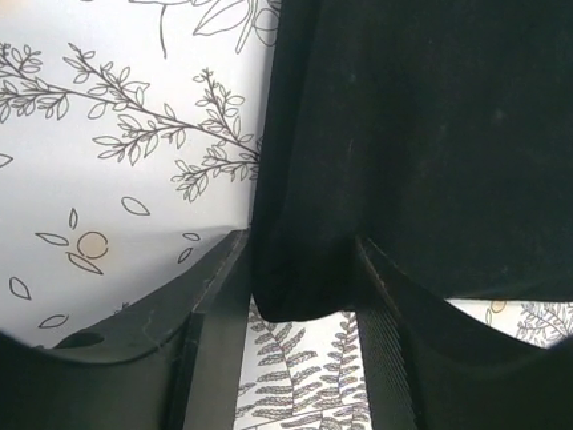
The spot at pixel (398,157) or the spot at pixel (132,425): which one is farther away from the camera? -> spot at pixel (398,157)
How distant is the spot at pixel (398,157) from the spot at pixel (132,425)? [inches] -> 4.9
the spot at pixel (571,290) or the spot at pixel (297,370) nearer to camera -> spot at pixel (297,370)
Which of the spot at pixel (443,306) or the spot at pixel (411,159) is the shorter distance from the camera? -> spot at pixel (443,306)
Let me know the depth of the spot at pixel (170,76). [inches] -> 5.2
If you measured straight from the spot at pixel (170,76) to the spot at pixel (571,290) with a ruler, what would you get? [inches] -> 7.8
